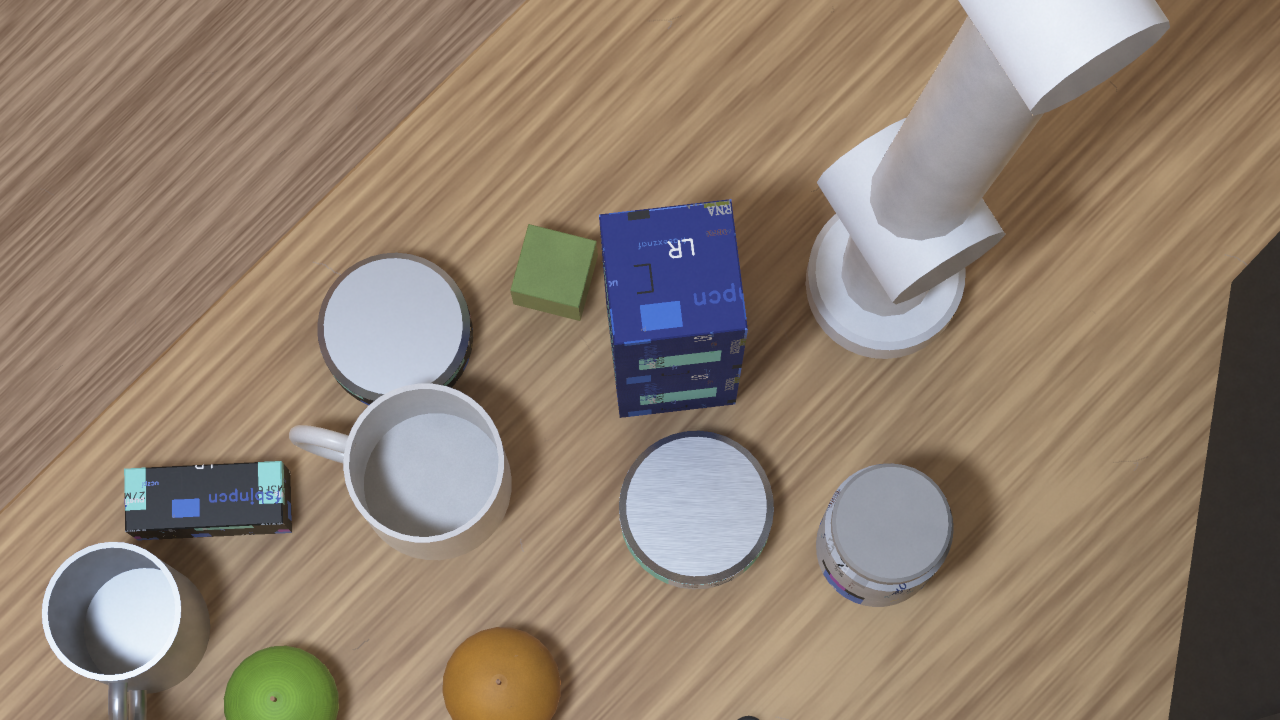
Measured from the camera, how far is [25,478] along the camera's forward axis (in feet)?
7.913

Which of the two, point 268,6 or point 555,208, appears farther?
point 268,6

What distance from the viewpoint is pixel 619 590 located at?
164.0 centimetres

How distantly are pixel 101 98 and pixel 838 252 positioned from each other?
1.016 m

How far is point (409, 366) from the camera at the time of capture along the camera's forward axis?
162.7 cm

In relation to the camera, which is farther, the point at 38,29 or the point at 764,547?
the point at 38,29

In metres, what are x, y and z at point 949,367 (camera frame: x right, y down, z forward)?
(0.174, 0.004, 1.661)

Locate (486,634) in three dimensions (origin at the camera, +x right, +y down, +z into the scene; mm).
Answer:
(-83, 148, 1591)

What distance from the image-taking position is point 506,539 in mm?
1645

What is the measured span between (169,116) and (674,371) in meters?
1.045

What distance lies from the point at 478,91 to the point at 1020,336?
13.36 inches

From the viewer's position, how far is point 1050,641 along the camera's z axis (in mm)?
1633

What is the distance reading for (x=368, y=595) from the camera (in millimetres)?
1640

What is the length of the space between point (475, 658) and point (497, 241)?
247 mm

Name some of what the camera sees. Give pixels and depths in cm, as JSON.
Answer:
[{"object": "mug", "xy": [421, 469], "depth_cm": 164.8}, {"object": "block", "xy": [554, 272], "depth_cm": 163.2}]

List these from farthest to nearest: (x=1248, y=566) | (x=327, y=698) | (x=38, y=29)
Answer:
1. (x=38, y=29)
2. (x=327, y=698)
3. (x=1248, y=566)

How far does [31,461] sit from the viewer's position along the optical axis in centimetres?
241.4

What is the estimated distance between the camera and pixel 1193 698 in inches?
61.25
